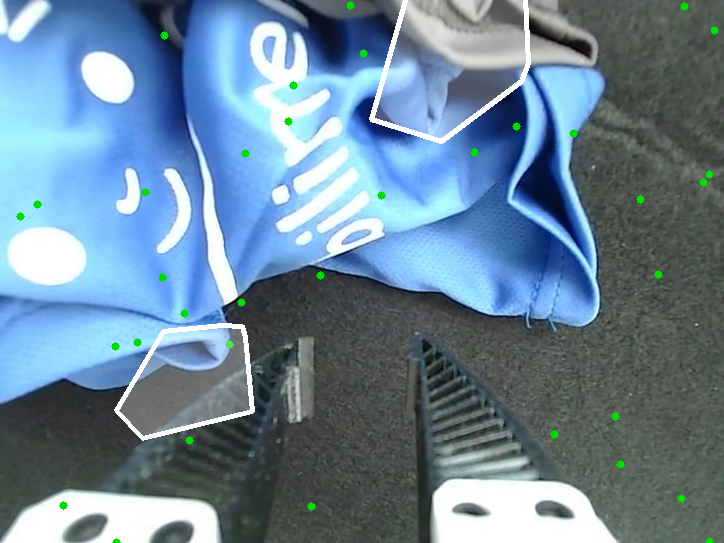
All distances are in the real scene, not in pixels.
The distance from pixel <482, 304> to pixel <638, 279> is 5.0 centimetres.
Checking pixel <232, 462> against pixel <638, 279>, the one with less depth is pixel <232, 462>.
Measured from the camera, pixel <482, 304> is 16.7 centimetres away.
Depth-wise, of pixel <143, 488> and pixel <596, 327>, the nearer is pixel <143, 488>.
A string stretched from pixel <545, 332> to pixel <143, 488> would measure 13.8 centimetres.
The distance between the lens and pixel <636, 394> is 18.4 centimetres.
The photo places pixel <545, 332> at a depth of 17.5 centimetres.
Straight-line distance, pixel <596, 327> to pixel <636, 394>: 3.3 centimetres.
